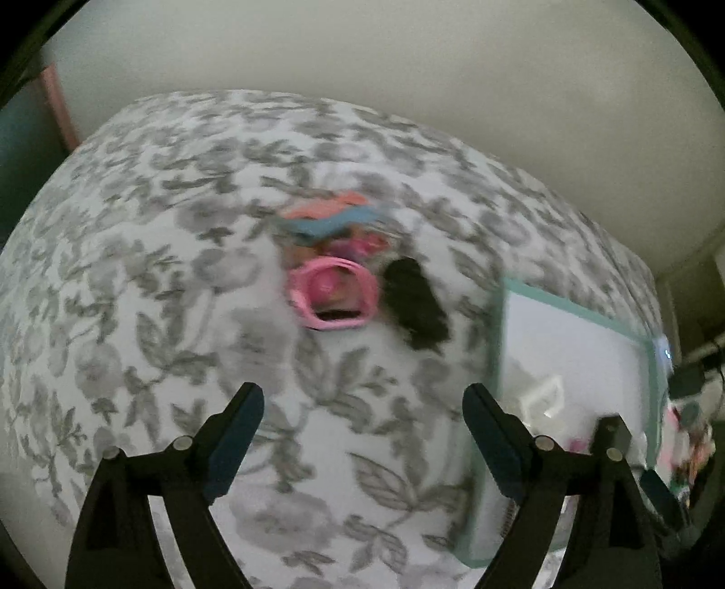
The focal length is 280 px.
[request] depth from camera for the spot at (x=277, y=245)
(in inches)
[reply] The depth is 9.3in.
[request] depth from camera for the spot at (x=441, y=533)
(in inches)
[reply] The depth is 6.2in.
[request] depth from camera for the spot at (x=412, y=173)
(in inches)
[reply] The depth is 11.6in.
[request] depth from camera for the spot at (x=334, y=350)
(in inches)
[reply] The depth is 8.2in.
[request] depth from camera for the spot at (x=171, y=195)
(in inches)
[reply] The depth is 9.8in.
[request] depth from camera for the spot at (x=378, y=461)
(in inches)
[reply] The depth is 7.0in.
